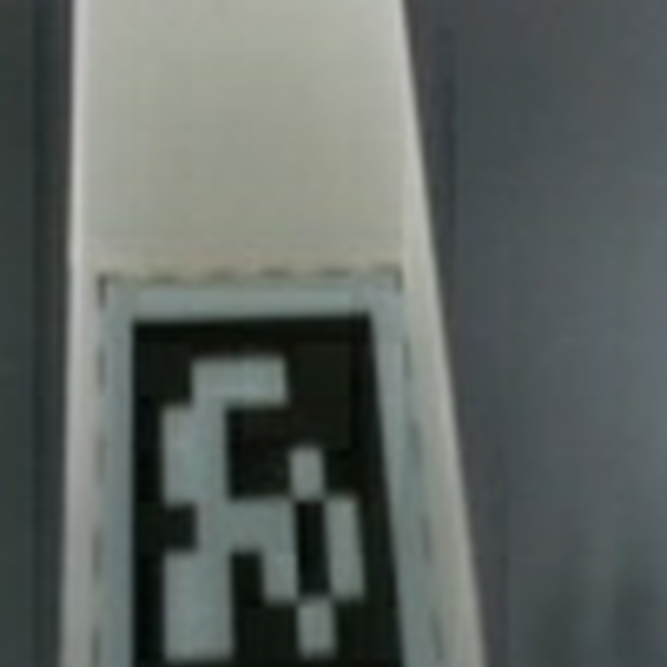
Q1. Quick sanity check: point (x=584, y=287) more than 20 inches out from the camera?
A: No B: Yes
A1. A: No

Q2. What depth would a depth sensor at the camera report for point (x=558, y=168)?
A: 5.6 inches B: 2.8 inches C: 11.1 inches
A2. C: 11.1 inches

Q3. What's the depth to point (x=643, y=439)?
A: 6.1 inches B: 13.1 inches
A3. B: 13.1 inches

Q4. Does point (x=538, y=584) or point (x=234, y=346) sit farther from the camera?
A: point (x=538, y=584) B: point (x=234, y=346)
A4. A: point (x=538, y=584)

